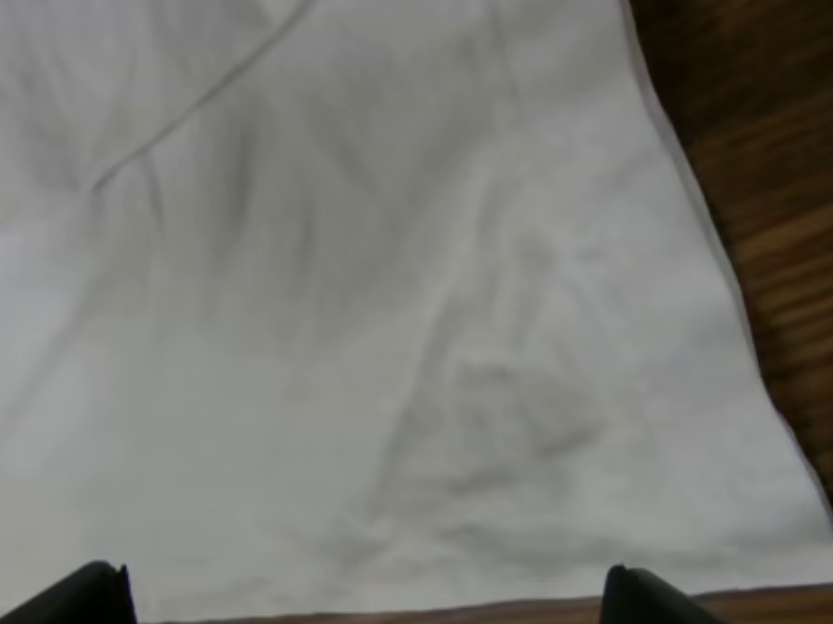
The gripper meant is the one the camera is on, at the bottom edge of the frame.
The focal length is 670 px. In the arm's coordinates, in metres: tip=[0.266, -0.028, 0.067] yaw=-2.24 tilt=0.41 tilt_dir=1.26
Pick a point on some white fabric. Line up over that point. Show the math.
White fabric: pixel (320, 365)
Going straight down, the gripper lands at: (499, 329)
Offset right in the image ≈ -0.048 m
Offset up in the image ≈ -0.024 m
Image right, in the arm's axes = (cos(yaw), sin(yaw)) = (cos(-2.24), sin(-2.24)) = (-0.620, -0.784)
Image up, in the arm's axes = (-sin(yaw), cos(yaw)) = (0.784, -0.620)
Move = offset right × image right + offset up × image up = -0.048 × (-0.620, -0.784) + (-0.024) × (0.784, -0.620) = (0.011, 0.053) m
New position = tip + move = (0.266, -0.028) + (0.011, 0.053) = (0.277, 0.025) m
Length of the move = √(0.011² + 0.053²) = 0.054 m
Lined up before moving (within 0.02 m)? 0.054 ≥ 0.02, so no
